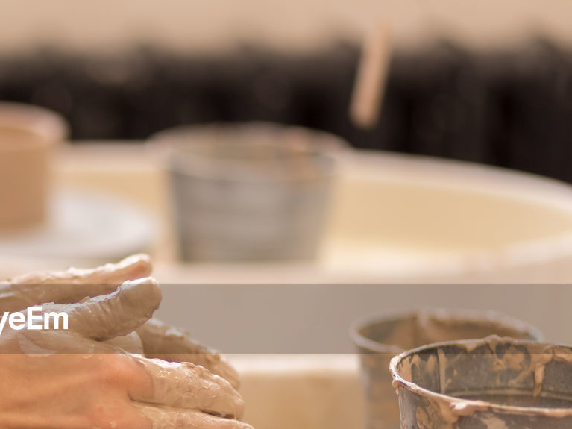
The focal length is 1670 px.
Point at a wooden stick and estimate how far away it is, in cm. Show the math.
Position in the image: (371, 77)
Opposite edges: (361, 127), (381, 21)
Span in the image = √((381 - 361)² + (127 - 21)²) = 108 px
Physical span ≈ 9.4 cm
Distance = focal length · physical span / span in the image = 1670 · 9.4 / 108 = 145.4 cm
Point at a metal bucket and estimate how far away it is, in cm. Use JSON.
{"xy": [380, 385], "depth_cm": 106.1}
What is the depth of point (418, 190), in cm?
187.7
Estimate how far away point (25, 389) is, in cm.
89.7
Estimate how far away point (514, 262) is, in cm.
144.1
